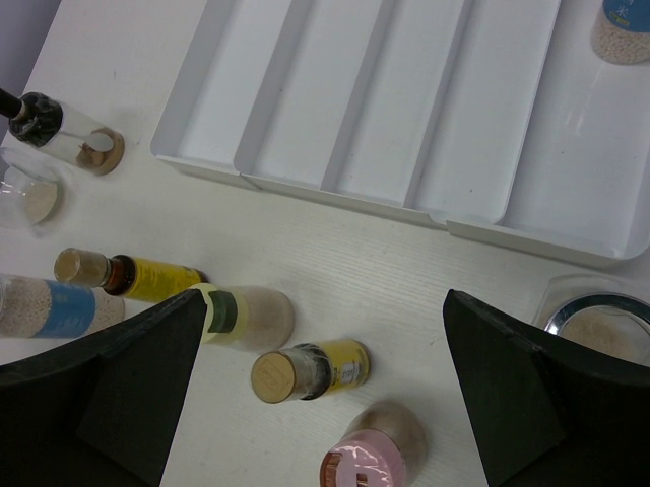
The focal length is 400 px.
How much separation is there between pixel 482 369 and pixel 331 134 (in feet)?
1.120

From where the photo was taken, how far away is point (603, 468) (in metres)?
0.064

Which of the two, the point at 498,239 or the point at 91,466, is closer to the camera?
the point at 91,466

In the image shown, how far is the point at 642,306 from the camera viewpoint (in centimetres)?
21.0

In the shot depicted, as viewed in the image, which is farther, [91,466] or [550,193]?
[550,193]

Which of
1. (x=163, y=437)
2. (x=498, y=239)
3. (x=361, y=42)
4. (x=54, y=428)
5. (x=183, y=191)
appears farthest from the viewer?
(x=183, y=191)

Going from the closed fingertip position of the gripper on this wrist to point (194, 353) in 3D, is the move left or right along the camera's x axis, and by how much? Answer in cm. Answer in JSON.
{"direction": "left", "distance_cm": 4.5}

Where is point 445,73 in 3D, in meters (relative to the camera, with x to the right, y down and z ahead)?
(0.118, -0.160, 0.378)

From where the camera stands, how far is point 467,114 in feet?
1.214

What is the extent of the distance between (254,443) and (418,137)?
1.081 feet

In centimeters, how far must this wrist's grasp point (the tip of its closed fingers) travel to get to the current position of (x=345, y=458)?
14.7

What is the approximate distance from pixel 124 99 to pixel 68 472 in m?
0.575

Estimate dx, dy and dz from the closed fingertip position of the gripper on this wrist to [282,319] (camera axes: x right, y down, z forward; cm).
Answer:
(-3.6, 5.1, 22.1)

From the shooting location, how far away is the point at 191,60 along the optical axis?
18.65 inches

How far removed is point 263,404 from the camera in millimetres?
379

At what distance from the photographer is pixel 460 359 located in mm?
129

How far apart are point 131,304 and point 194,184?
15.8 cm

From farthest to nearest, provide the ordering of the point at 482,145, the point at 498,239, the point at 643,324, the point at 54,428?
the point at 482,145 → the point at 498,239 → the point at 643,324 → the point at 54,428

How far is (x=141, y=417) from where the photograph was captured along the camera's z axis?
102mm

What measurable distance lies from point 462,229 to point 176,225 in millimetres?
317

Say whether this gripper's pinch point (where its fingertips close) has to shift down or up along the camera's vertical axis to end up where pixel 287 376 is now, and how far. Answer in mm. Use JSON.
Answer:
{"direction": "down", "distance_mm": 54}

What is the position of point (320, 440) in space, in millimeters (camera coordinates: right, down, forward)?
(-1, 177, 354)

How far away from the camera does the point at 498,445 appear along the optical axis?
100mm

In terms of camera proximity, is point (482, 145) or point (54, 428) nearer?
point (54, 428)

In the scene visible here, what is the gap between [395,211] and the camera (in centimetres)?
35.3

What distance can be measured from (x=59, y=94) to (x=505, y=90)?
0.621 m

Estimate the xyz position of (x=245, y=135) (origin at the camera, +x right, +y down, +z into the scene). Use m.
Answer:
(-0.080, -0.112, 0.419)
